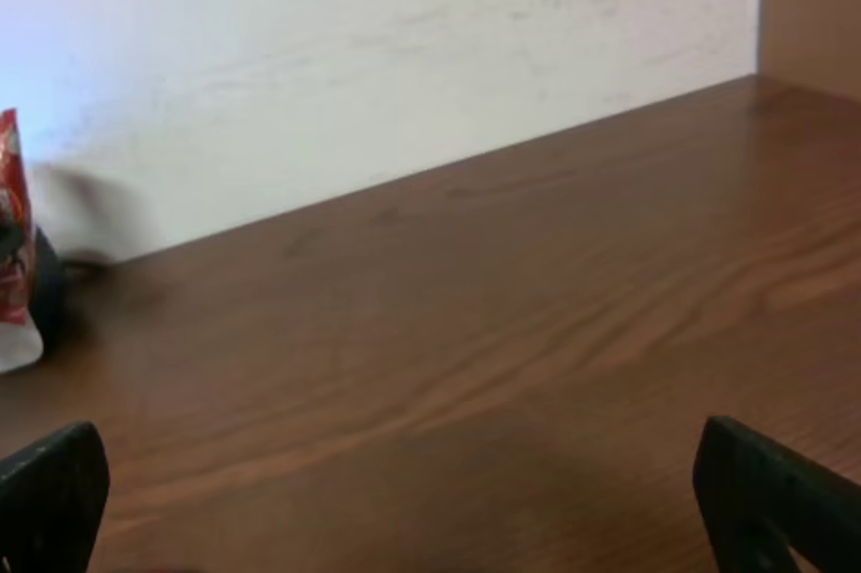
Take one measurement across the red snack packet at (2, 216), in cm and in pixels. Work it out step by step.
Actual span: about 15.4 cm
Edge pixels: (1, 320), (3, 114)
Span in the image = sqrt((3 - 1)^2 + (320 - 114)^2) = 206 px
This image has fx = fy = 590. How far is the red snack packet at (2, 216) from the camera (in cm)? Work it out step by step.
Distance from the camera = focal length * actual span / span in the image = 590 * 15.4 / 206 = 44.1 cm
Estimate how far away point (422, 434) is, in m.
0.31
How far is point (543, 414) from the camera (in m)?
0.30
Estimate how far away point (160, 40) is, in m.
0.51
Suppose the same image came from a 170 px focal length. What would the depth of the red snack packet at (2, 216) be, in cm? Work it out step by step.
Distance from the camera = focal length * actual span / span in the image = 170 * 15.4 / 206 = 12.7 cm
